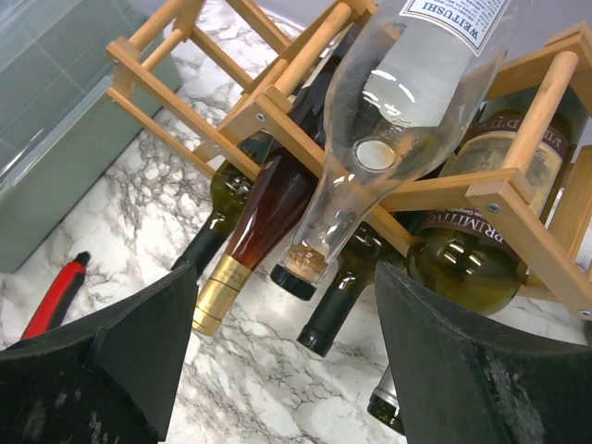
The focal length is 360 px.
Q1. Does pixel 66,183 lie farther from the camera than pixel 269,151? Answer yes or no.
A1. yes

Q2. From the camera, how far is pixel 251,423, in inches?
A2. The estimated depth of pixel 251,423 from the camera is 14.6 in.

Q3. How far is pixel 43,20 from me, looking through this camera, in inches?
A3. By my estimate, pixel 43,20 is 16.2 in from the camera.

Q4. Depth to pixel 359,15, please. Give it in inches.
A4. The scene depth at pixel 359,15 is 10.5 in.

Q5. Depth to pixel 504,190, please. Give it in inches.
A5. Seen from the camera, pixel 504,190 lies at a depth of 6.8 in.

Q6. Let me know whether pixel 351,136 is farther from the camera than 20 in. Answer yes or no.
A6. no

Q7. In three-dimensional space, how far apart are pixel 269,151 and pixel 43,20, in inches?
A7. From pixel 269,151 to pixel 43,20 it is 13.0 in.

